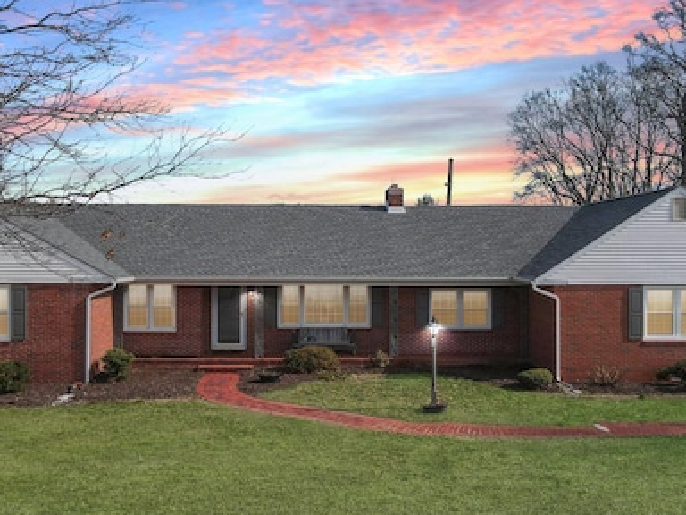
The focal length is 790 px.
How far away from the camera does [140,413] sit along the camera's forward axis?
17035 millimetres

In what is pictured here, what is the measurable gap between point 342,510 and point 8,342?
13696 mm

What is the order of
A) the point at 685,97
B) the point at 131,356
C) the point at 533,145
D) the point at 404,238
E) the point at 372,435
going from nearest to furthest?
the point at 372,435
the point at 131,356
the point at 404,238
the point at 685,97
the point at 533,145

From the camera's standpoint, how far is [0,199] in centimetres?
622

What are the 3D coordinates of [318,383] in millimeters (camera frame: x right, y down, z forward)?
(-625, 3283, 20561)

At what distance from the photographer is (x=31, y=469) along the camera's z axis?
1228cm

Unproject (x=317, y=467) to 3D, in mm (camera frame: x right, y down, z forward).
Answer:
(-401, 3269, 12297)

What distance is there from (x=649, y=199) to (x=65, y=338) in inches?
638

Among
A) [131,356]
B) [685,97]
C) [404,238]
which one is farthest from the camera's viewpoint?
[685,97]

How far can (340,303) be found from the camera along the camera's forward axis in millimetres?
23753

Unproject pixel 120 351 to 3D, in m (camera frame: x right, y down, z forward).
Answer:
(-5.86, 2.47, 20.88)

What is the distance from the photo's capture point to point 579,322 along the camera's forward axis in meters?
20.9

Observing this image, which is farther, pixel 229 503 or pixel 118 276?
pixel 118 276

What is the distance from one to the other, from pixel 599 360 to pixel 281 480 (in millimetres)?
12002

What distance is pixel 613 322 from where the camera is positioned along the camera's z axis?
2089 centimetres

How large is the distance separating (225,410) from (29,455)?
478 centimetres

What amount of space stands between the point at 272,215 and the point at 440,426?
12998mm

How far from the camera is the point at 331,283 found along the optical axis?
23.0 metres

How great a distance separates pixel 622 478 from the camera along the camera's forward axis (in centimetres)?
1176

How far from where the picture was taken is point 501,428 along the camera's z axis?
1569cm

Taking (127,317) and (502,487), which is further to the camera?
(127,317)

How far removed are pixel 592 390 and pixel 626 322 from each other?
2.22 meters

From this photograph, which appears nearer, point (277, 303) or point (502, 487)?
point (502, 487)
